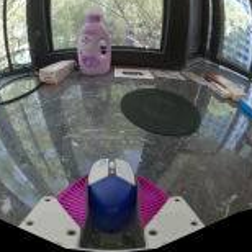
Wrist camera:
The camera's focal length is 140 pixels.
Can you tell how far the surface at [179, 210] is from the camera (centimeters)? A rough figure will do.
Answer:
Looks like 8 cm.
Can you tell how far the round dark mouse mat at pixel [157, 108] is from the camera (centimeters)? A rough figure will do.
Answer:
Looks like 36 cm.
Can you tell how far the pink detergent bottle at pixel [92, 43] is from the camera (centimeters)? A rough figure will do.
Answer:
Looks like 45 cm.
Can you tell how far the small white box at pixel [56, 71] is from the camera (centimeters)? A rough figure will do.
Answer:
Looks like 43 cm.
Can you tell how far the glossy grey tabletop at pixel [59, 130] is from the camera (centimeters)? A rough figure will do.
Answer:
Looks like 28 cm.
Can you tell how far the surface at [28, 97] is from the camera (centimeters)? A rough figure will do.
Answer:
Looks like 38 cm.
